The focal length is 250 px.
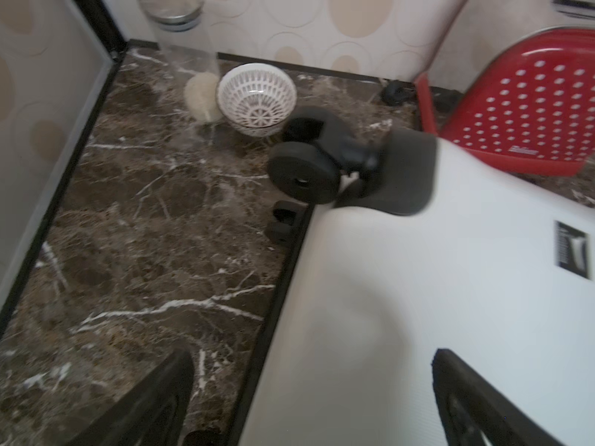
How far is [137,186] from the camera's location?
14.64 inches

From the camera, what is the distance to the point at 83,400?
28.6cm

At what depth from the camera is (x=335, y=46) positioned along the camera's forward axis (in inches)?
17.95

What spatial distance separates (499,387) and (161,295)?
339 millimetres

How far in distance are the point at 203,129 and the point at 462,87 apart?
387mm

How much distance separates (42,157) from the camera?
0.397 metres

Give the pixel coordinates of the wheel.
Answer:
(301, 174)

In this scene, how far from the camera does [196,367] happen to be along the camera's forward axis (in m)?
0.300

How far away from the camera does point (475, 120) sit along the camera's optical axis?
1.096 feet

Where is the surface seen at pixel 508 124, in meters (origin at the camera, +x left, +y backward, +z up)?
(-0.292, -0.327, 0.127)

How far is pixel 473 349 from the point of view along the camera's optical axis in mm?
120

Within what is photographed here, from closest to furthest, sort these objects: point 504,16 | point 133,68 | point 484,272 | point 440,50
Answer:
point 484,272, point 504,16, point 440,50, point 133,68

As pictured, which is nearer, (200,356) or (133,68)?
(200,356)

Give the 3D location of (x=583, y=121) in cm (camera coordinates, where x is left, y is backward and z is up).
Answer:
(-38.4, -31.1, 12.7)

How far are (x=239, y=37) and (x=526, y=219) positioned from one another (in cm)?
50.9

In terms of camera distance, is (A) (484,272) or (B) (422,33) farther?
(B) (422,33)

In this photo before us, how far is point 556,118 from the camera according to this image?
0.311 metres

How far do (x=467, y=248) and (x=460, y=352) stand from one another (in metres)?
0.051
